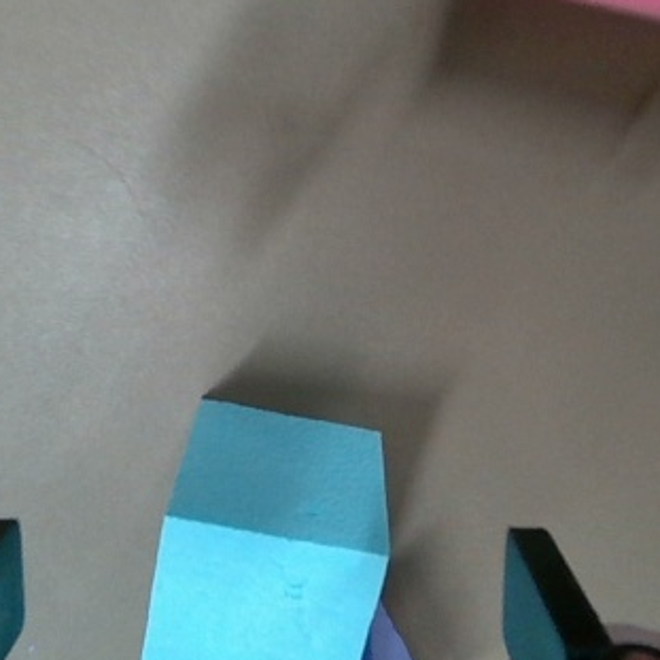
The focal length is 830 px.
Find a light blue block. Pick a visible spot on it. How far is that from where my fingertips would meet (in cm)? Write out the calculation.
Where the fingertips would meet: pixel (264, 570), depth: about 16.4 cm
Light blue block: pixel (274, 542), depth: about 20.7 cm
Forward = object depth - fingertip depth = 20.7 - 16.4 = 4.3 cm
Right of the fingertips: about 0.0 cm
Down from the fingertips: about 0.9 cm
Total distance = sqrt(forward^2 + right^2 + down^2) = sqrt(4.3^2 + 0.0^2 + 0.9^2) = 4.4 cm
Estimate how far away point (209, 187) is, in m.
0.238
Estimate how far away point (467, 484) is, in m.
0.271
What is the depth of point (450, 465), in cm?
26.8
